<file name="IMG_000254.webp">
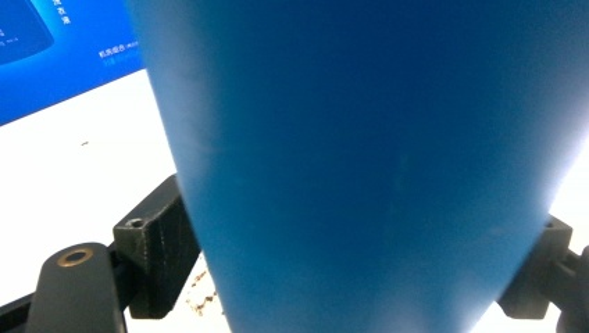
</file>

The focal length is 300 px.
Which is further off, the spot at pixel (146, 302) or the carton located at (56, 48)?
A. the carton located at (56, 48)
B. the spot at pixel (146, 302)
A
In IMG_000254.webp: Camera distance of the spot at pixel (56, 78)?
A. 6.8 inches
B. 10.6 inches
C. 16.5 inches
B
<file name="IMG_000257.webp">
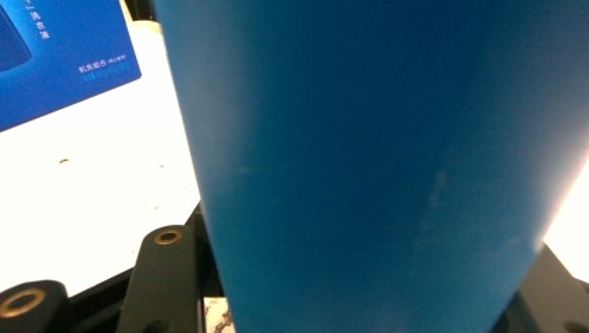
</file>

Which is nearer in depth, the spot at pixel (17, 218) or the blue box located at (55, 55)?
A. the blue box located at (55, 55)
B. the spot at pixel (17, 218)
B
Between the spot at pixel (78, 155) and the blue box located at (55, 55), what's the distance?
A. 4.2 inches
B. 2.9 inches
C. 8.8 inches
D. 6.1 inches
A
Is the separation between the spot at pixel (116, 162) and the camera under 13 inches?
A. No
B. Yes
B
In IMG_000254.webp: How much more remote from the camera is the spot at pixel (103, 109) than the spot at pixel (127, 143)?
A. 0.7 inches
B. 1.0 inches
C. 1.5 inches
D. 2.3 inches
C
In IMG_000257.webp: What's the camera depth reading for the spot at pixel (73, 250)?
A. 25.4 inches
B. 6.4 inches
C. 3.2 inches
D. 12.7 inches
B
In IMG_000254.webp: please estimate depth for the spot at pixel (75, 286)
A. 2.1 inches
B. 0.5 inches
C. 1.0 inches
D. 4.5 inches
A
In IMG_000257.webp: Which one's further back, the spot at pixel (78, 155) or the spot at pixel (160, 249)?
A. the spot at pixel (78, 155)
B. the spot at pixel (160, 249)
A
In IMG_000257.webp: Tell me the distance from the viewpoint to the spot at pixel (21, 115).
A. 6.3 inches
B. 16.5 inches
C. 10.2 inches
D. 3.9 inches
C
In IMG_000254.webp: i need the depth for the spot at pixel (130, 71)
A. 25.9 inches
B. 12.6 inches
B
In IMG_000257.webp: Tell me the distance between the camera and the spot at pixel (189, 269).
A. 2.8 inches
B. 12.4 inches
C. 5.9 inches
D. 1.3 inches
A
